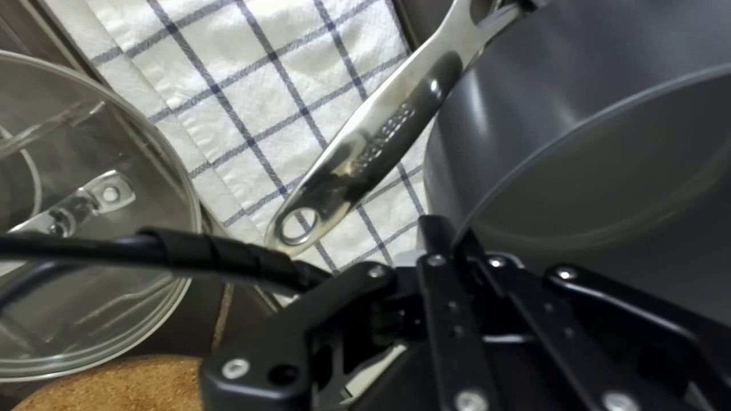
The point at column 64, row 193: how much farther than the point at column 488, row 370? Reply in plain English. About 16.9 centimetres.
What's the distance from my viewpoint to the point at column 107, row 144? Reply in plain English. 24.1 centimetres or so.
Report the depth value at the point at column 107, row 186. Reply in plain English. The point at column 107, row 186 sits about 20.1 centimetres away.
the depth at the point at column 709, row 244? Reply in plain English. It's about 20.6 centimetres away.
